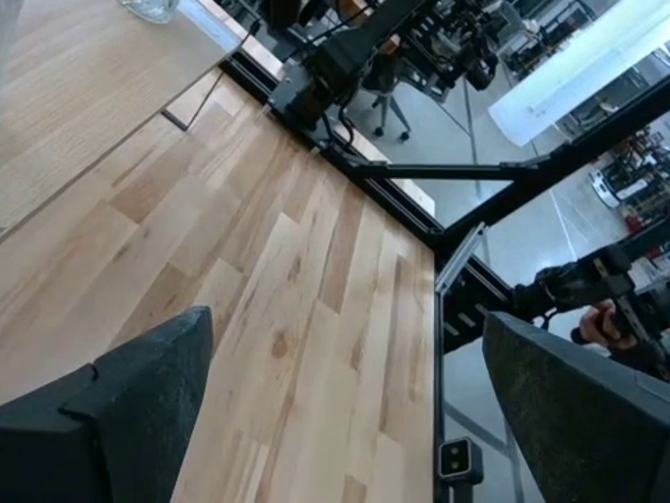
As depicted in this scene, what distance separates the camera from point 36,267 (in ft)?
1.230

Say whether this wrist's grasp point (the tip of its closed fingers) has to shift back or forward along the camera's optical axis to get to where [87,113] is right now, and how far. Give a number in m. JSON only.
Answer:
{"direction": "forward", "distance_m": 0.194}

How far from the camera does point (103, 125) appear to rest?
1.011 ft

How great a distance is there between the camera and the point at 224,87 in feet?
2.343

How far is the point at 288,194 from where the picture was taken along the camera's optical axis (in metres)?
0.676

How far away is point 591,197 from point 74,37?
563.1 cm

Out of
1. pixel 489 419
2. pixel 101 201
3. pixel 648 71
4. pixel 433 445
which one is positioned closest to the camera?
pixel 101 201

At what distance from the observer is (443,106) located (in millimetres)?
4206

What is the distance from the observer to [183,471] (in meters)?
0.371

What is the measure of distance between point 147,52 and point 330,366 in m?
0.385

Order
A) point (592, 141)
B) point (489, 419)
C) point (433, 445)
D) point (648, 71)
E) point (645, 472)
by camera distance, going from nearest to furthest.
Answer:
point (645, 472), point (433, 445), point (592, 141), point (489, 419), point (648, 71)

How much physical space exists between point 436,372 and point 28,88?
1.999 feet

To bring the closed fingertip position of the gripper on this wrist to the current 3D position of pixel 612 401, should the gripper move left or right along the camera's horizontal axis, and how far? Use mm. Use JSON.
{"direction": "right", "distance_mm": 38}

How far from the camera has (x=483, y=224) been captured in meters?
0.835

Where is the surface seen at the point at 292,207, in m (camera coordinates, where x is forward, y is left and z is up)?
(0.666, 0.064, 0.065)

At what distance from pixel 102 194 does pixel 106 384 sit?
0.450m

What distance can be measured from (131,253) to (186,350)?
393 millimetres

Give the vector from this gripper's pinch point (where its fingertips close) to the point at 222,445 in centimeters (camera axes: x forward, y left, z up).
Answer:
(29.6, 10.8, -15.7)

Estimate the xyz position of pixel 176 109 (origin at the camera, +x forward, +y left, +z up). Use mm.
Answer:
(608, 217, 193)

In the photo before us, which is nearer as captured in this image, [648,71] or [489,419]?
[489,419]

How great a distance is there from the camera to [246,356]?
474 millimetres

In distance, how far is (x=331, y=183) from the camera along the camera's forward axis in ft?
2.544

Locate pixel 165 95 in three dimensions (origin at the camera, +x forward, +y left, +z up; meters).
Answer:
(0.370, 0.142, 0.130)

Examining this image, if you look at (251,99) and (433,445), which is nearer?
(433,445)

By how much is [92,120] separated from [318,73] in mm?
490

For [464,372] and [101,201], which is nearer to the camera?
[101,201]

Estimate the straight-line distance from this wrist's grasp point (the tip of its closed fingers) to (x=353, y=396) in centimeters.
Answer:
46.6
